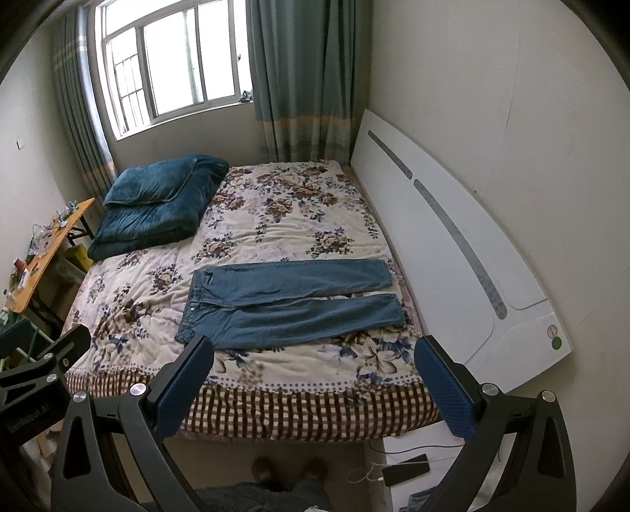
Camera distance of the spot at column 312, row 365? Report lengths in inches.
29.5
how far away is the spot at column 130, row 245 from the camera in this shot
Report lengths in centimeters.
112.3
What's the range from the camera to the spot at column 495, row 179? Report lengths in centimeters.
55.9
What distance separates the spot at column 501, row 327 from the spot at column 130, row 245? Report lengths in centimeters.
172.5
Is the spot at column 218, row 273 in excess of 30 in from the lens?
Yes.
